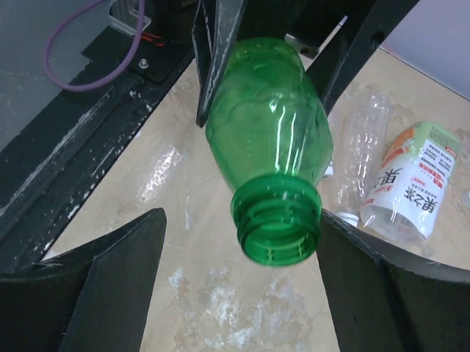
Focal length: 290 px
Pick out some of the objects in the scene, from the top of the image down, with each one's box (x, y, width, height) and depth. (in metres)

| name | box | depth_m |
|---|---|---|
| clear plastic bottle | [325, 87, 68, 140] | 0.441 |
| crushed labeled plastic bottle | [361, 122, 99, 119] | 0.361 |

